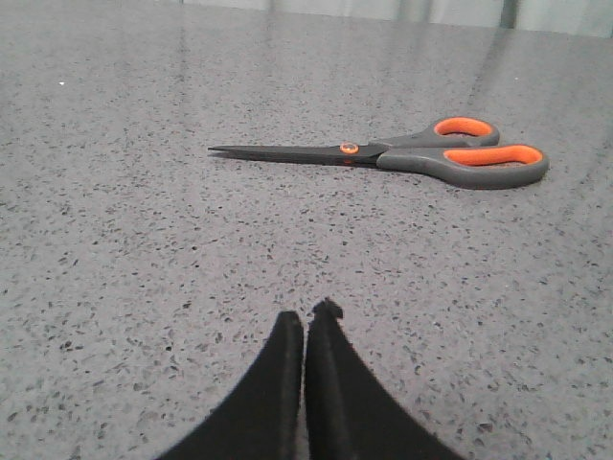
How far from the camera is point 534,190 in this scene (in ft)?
0.898

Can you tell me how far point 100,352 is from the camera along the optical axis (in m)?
0.159

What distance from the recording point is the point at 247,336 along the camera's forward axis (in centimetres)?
16.9

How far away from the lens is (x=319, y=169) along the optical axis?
273 millimetres

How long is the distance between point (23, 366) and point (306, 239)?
0.118m

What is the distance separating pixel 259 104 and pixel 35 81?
6.22 inches

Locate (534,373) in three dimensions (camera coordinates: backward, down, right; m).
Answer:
(-0.167, 0.057, 0.080)

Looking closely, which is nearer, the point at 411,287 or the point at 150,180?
the point at 411,287

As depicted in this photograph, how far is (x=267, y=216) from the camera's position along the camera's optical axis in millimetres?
230

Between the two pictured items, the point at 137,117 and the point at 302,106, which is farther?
the point at 302,106

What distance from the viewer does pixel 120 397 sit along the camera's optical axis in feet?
0.480

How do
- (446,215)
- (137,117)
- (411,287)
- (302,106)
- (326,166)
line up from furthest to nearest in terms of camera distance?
1. (302,106)
2. (137,117)
3. (326,166)
4. (446,215)
5. (411,287)

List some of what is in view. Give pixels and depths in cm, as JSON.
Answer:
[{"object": "scissors", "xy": [402, 156], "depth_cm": 27.4}]

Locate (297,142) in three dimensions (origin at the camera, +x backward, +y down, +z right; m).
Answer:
(-0.299, -0.043, -0.006)

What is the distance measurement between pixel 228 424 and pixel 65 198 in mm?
194

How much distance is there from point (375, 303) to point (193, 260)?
78mm

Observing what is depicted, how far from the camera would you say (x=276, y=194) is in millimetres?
247

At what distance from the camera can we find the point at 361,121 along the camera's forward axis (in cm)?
33.3
